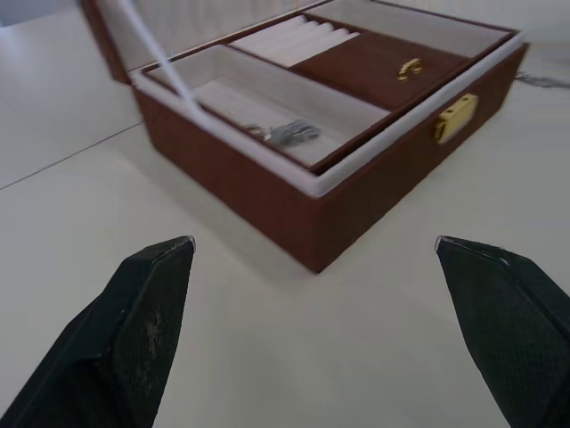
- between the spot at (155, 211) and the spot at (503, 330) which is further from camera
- the spot at (155, 211)
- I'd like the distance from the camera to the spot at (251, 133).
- about 16.8 centimeters
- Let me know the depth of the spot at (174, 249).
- about 8.6 centimeters
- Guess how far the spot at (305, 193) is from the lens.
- about 14.9 centimeters
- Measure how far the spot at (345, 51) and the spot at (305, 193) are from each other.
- about 13.1 centimeters
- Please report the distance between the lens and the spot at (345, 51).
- about 23.0 centimeters
